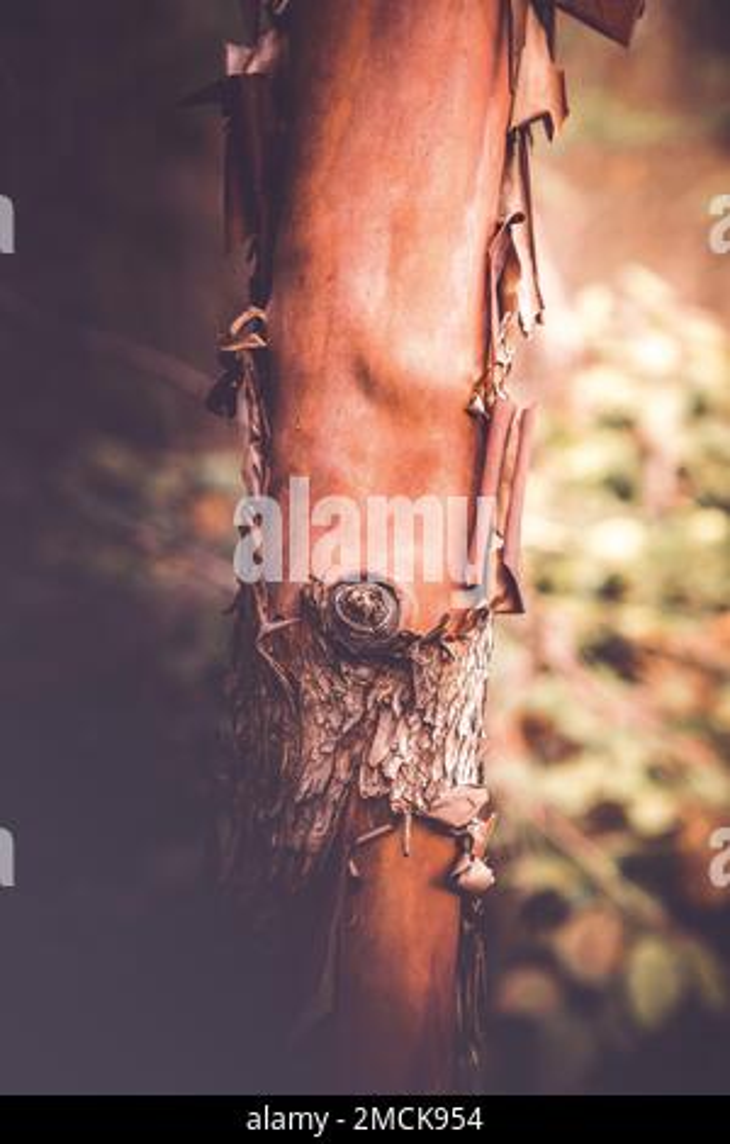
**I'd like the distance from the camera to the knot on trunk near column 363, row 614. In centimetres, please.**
About 60.6 cm

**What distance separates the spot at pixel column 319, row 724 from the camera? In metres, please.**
About 0.624 m

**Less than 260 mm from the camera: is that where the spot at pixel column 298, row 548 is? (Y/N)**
N

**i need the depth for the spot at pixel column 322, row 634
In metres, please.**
About 0.615 m

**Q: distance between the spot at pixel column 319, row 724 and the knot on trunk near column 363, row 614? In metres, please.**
About 0.052 m

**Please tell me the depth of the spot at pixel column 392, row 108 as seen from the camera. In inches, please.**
About 23.2 in

